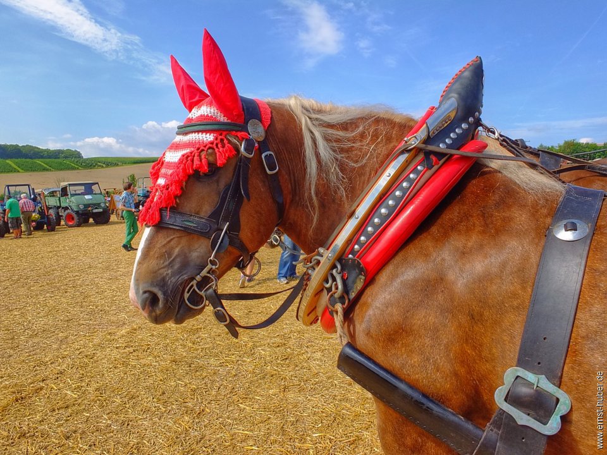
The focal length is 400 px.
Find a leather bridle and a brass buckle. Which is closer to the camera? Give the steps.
Leather bridle: at (229, 199), depth ≈ 104.9 cm
Brass buckle: at (536, 383), depth ≈ 76.4 cm
Compare the depths: 76.4 < 104.9
Closer to the camera: brass buckle
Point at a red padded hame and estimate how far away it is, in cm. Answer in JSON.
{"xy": [413, 216], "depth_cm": 90.0}
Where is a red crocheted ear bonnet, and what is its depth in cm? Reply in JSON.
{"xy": [198, 143], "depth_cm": 102.4}
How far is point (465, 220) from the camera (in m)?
0.921
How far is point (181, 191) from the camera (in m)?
1.021
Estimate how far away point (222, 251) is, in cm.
106.2
